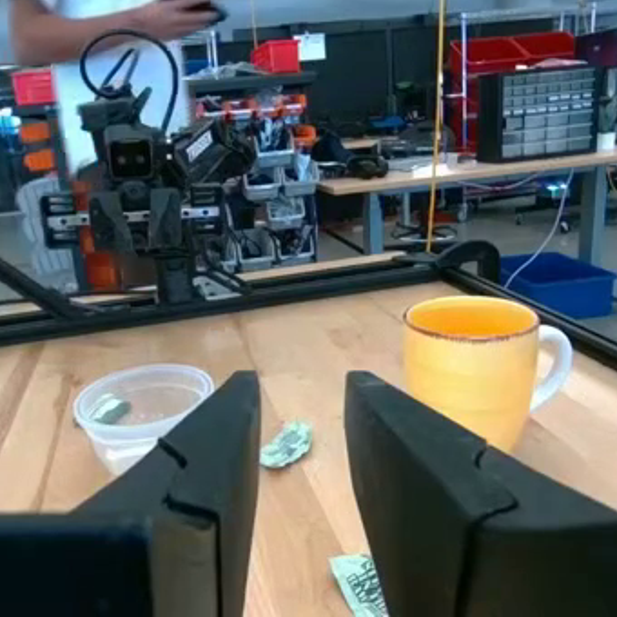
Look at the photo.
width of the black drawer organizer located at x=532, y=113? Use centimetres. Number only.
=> 40.3
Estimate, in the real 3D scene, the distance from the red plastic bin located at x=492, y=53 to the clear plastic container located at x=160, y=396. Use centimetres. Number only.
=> 336.2
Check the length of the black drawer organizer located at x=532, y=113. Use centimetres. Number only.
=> 59.0
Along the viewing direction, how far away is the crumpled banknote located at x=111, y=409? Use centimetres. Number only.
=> 46.7
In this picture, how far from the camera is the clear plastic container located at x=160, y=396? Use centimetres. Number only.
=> 48.9
